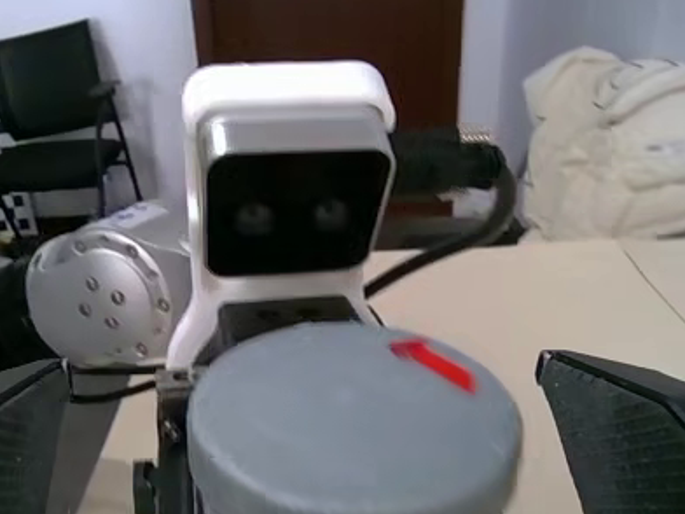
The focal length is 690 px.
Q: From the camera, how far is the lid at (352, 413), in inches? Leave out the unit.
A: 3.6
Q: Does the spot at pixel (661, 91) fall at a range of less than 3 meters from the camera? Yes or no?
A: Yes
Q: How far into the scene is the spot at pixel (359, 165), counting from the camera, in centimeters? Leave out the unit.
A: 15.6
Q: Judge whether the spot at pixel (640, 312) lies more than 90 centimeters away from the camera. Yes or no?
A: No
